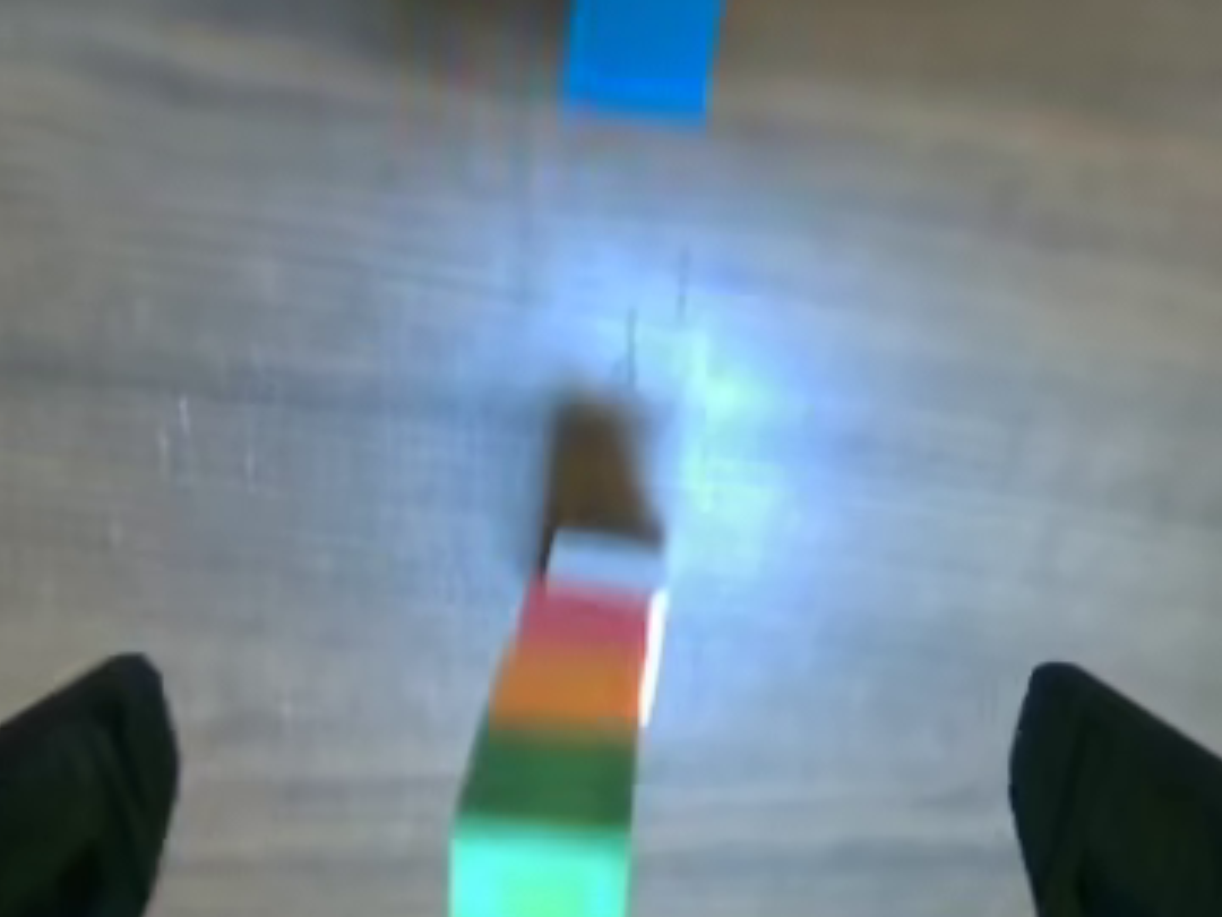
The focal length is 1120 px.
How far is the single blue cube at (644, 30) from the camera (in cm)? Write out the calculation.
Real span ≈ 2.7 cm
Edge pixels: (568, 21), (716, 40)
Span in pixels = √((716 − 568)² + (40 − 21)²) = 149 px
Depth = focal length × real span ÷ span in pixels = 1120 × 2.7 ÷ 149 = 20.3 cm
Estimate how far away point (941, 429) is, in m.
0.24
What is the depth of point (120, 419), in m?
0.25
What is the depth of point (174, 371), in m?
0.25
